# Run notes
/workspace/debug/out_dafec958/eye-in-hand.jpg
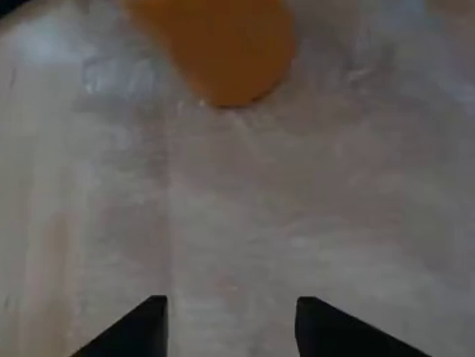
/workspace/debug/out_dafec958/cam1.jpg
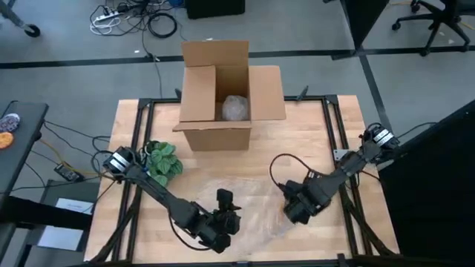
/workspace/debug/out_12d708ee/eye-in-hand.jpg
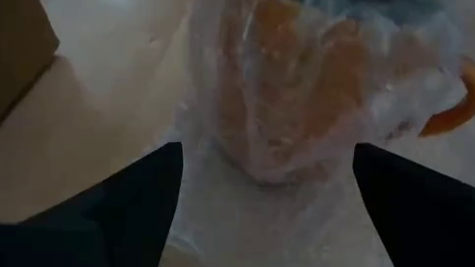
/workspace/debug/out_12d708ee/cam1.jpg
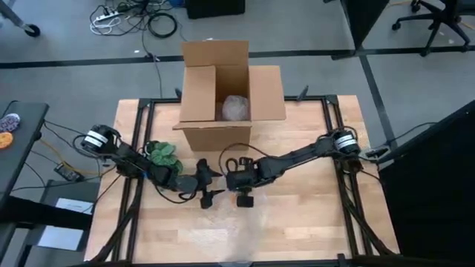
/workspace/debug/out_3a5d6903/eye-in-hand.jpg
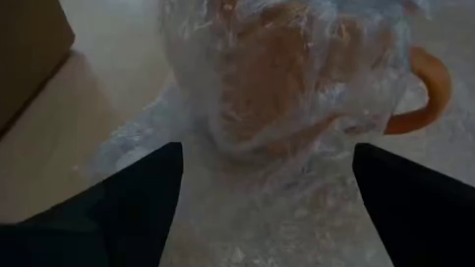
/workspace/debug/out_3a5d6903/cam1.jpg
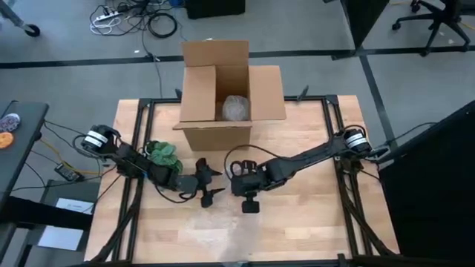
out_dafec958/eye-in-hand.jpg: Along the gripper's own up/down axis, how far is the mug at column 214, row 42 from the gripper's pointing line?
up by 7.5 centimetres

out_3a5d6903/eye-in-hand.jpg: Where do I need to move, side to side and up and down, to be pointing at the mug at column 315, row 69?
right by 1.8 centimetres / up by 2.6 centimetres

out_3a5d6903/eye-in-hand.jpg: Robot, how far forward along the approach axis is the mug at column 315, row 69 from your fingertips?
~1.7 centimetres

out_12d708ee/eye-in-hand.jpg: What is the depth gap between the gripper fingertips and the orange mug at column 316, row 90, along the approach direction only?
~1.9 centimetres

